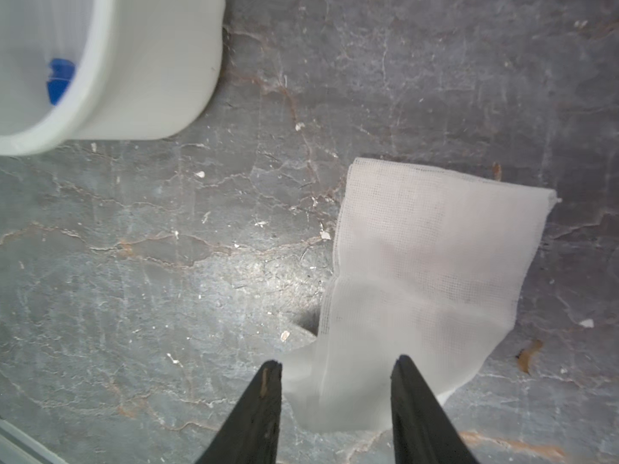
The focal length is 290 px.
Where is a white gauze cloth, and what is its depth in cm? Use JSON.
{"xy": [430, 255], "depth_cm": 12.5}
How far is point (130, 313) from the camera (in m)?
0.175
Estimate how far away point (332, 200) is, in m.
0.135
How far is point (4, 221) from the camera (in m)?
0.193
